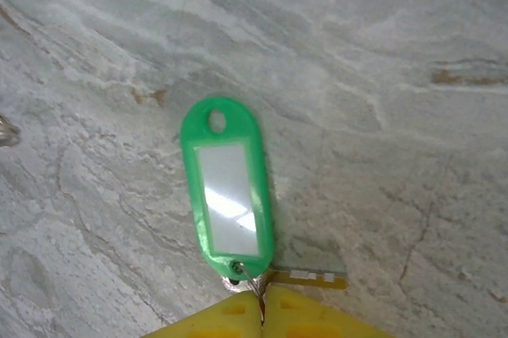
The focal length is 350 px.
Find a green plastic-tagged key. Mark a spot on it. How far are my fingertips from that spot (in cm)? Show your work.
Where the fingertips would meet: at (263, 307), depth ≈ 9.3 cm
Green plastic-tagged key: at (223, 159), depth ≈ 8.8 cm
Forward = object depth - fingertip depth = 8.8 - 9.3 = -0.5 cm
Right of the fingertips ≈ -1.0 cm
Down from the fingertips ≈ -3.9 cm
Straight-line distance = √(forward² + right² + down²) = √((-0.5)² + (-1.0)² + (-3.9)²) = 4.1 cm
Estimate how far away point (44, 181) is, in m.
0.12
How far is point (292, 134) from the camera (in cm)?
8.0
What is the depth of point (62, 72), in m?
0.10
